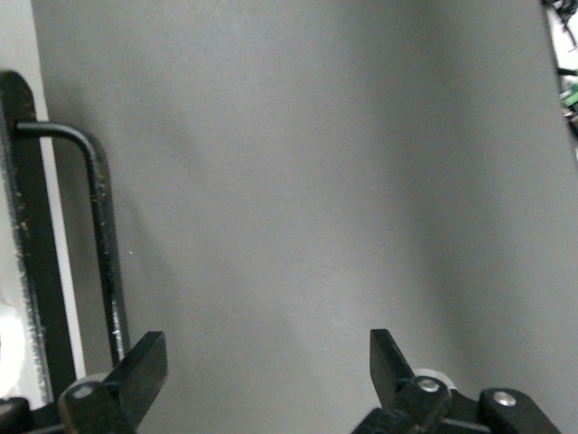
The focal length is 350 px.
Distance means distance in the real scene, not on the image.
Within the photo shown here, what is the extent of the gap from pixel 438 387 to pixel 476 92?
0.33 metres

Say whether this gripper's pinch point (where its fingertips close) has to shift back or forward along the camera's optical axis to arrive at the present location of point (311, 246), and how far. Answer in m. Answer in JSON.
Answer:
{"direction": "forward", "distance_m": 0.177}

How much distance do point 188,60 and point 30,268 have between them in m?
0.21

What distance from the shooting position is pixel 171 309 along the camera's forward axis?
32.5 cm

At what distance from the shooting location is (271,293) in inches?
13.44

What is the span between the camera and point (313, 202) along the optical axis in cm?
33.4

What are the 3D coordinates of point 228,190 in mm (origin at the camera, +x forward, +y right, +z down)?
(317, -58, -28)

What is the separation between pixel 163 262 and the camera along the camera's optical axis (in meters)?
0.32

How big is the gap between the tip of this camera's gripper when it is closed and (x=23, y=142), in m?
0.16

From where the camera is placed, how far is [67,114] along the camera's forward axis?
0.28 metres

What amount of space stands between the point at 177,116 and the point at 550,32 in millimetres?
377

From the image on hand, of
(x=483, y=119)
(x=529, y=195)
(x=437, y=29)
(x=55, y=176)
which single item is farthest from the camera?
(x=529, y=195)

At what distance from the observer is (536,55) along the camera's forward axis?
1.158ft

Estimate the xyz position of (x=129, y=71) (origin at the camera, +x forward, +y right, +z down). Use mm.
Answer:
(285, -133, -122)

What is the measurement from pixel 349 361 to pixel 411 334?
75mm

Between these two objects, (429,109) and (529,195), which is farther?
(529,195)

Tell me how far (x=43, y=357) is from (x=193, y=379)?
0.19 meters

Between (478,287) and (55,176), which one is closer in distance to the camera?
(55,176)

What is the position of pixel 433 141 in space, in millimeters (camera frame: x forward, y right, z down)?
(347, 142, -79)

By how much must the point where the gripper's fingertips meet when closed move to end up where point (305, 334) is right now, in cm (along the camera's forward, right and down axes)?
(19.2, 2.4, 5.3)

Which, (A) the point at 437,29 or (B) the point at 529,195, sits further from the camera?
(B) the point at 529,195

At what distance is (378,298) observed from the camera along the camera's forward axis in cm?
36.5

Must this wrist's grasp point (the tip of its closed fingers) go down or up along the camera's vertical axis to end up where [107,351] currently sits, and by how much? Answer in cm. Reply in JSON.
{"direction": "down", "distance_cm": 5.8}

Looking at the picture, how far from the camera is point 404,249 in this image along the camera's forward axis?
361 millimetres

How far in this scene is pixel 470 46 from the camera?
33.8 centimetres

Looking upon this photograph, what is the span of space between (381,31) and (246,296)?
0.28 meters

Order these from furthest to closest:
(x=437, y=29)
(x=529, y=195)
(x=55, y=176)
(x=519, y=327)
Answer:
(x=519, y=327) → (x=529, y=195) → (x=437, y=29) → (x=55, y=176)
